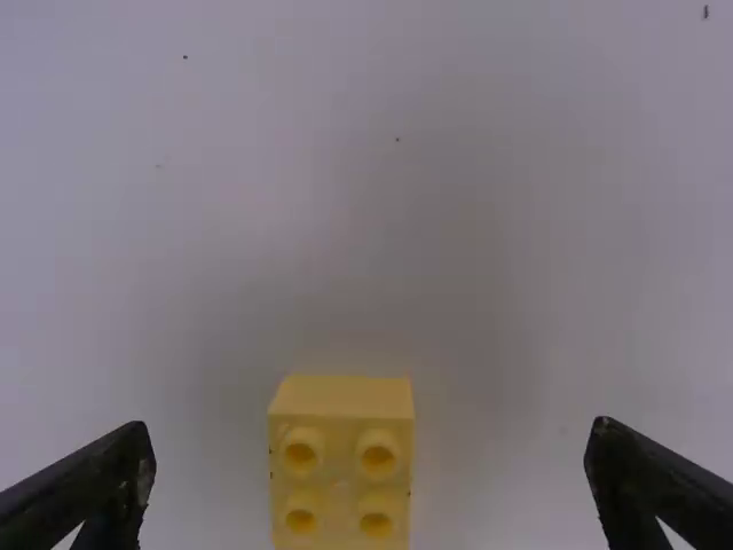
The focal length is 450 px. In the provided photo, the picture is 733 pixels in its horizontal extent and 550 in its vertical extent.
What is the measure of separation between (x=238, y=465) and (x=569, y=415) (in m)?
0.09

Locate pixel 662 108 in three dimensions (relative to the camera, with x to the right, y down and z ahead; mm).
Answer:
(62, -36, 94)

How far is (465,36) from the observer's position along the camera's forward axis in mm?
92

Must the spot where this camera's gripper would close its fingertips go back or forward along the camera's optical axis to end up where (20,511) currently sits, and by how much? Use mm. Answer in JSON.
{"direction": "back", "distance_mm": 34}

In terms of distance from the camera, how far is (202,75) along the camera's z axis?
9.6 centimetres

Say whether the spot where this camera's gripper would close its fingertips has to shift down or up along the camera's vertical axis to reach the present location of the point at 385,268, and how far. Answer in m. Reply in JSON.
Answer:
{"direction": "up", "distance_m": 0.037}

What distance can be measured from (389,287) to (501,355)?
32 mm

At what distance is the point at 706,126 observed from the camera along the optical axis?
94mm

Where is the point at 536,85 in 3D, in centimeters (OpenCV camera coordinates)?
(3.5, -4.1, 9.4)

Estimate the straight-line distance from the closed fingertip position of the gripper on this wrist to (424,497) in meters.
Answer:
0.04

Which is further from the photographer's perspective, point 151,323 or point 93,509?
point 151,323

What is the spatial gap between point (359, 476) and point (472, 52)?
9.0 cm

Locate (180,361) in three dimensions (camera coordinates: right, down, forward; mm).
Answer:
(-47, 20, 112)

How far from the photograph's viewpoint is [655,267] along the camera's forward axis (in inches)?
4.01

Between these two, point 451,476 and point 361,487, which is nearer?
point 361,487

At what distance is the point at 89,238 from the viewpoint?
10.6cm

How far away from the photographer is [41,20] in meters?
0.09

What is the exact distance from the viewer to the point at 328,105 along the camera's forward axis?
9.6 centimetres

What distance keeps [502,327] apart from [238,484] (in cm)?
8.1

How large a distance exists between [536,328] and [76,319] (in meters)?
0.11

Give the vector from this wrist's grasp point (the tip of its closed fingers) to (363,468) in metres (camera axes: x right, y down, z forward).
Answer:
(-0.002, 0.003, -0.005)

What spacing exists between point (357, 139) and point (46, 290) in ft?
0.28

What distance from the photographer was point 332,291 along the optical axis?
0.349 feet

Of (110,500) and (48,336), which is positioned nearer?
(110,500)

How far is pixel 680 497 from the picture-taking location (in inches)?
2.62
